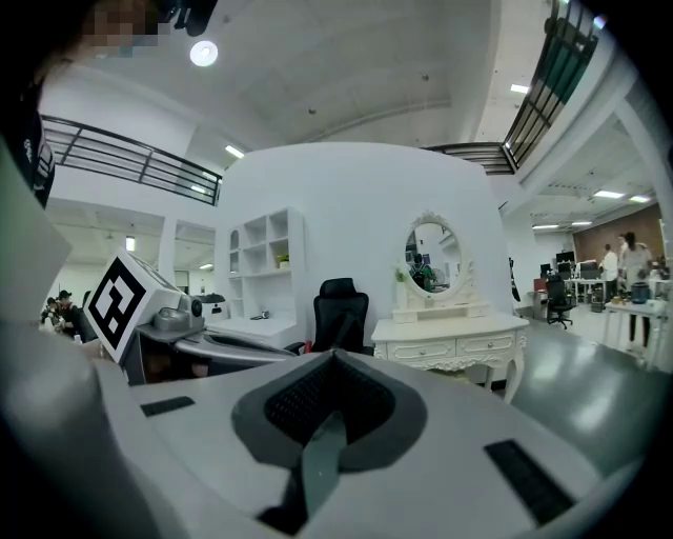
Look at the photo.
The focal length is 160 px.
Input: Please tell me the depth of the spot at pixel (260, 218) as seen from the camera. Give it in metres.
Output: about 1.572 metres
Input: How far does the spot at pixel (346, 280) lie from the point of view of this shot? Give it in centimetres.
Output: about 136.4 centimetres
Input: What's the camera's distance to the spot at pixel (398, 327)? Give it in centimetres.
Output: about 99.6 centimetres
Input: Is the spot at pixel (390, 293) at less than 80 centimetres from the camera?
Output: no
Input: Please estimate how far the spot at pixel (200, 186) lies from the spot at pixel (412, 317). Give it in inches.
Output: about 167.5 inches
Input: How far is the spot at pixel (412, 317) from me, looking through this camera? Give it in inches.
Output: about 41.3 inches
